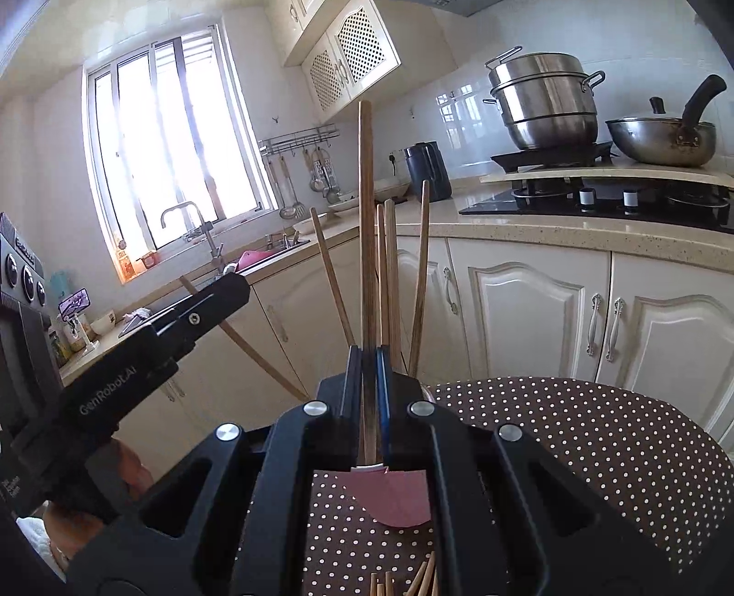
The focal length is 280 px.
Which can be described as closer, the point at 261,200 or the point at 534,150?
the point at 534,150

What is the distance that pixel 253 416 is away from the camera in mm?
868

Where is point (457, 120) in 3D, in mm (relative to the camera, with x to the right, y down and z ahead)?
(399, -722, 1071)

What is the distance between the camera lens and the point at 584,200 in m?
0.404

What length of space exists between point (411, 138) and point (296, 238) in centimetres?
84.9

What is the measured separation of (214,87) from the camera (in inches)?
44.68

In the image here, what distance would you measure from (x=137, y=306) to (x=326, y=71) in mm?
1484

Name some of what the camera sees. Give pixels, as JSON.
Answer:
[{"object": "polka-dotted brown tablecloth", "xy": [596, 440]}]

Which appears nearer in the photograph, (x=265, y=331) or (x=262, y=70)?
(x=265, y=331)

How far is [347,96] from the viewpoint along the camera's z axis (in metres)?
1.090

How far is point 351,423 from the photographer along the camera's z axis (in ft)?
0.240

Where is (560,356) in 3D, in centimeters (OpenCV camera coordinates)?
(42.0, 16.4, 49.6)

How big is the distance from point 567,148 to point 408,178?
108.5 centimetres

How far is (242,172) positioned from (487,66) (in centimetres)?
126.0

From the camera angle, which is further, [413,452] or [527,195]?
[527,195]

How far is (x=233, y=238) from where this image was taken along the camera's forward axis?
49.66 inches

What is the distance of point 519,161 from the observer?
0.547m

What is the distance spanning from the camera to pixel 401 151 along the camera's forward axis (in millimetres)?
1447
